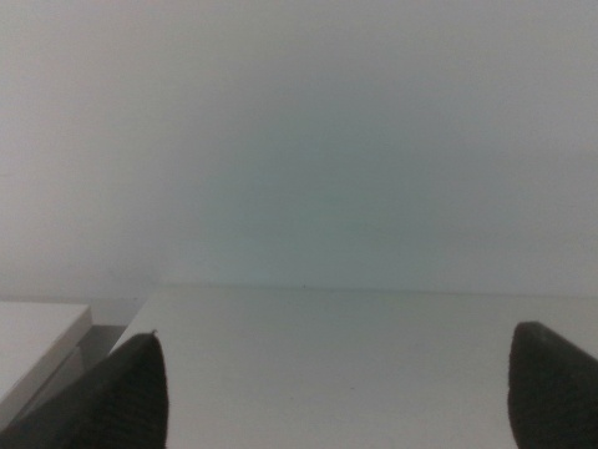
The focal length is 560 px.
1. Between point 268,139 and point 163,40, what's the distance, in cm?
14.4 centimeters.
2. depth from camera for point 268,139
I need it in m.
0.611 meters.
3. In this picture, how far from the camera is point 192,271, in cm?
67.5 centimeters.
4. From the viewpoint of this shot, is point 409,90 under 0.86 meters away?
Yes.
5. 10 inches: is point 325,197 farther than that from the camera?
Yes.
